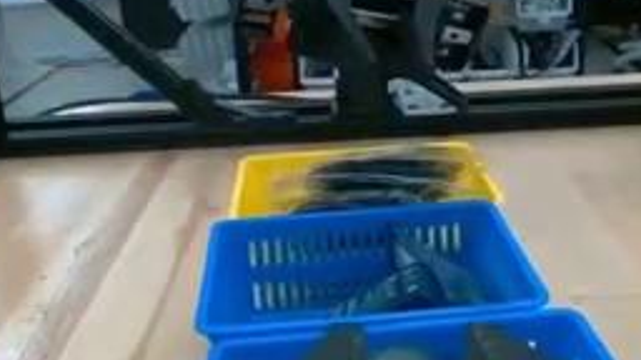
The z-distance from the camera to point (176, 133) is 0.753 meters.
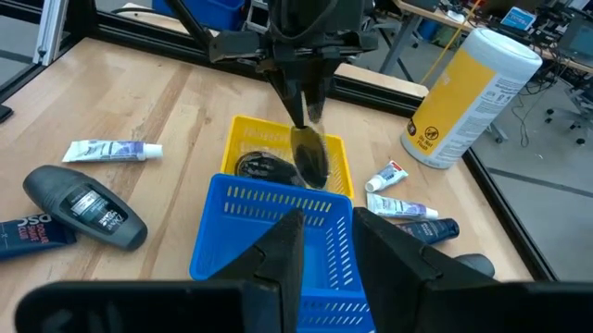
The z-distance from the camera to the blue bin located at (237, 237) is 0.326 meters.
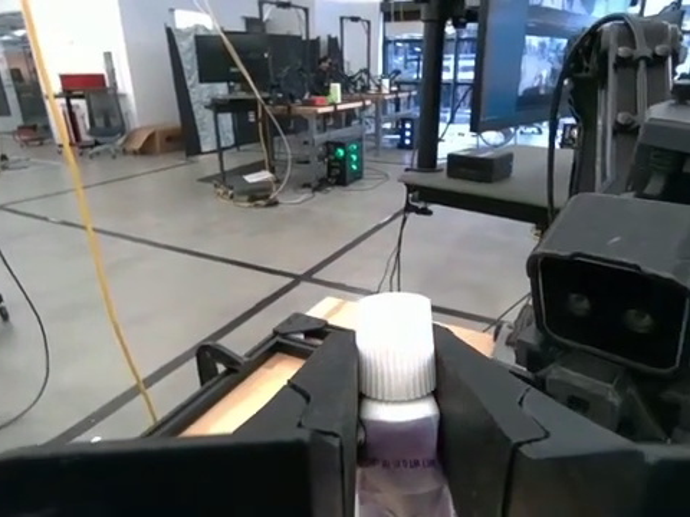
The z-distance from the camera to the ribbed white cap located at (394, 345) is 0.096 meters.
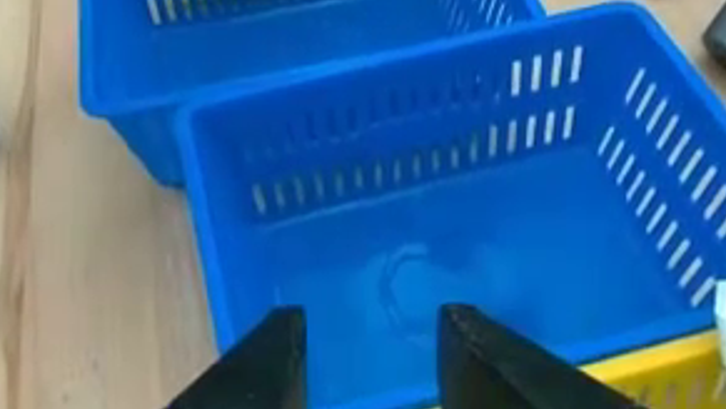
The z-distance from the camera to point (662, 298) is 0.260 meters.
